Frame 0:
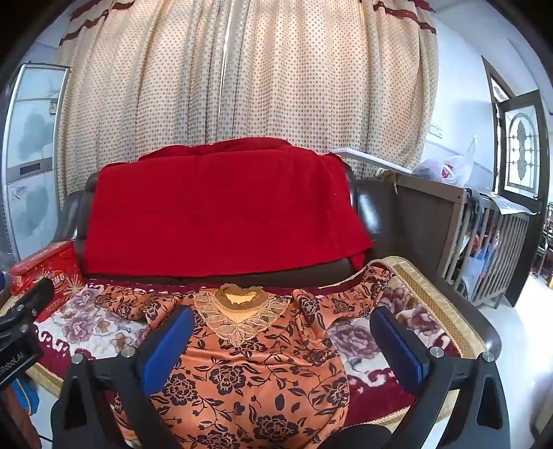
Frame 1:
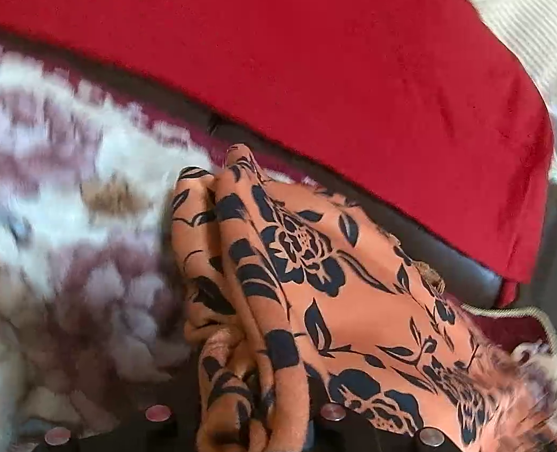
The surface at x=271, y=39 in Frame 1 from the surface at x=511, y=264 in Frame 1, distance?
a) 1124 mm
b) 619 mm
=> b) 619 mm
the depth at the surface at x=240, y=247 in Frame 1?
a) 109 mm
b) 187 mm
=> a) 109 mm
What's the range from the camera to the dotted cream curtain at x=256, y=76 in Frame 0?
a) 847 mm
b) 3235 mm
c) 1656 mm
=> a) 847 mm
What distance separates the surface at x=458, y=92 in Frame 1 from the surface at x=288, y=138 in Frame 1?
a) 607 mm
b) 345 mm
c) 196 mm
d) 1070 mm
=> b) 345 mm
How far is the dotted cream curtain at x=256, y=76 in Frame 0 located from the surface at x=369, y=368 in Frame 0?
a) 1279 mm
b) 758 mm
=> a) 1279 mm
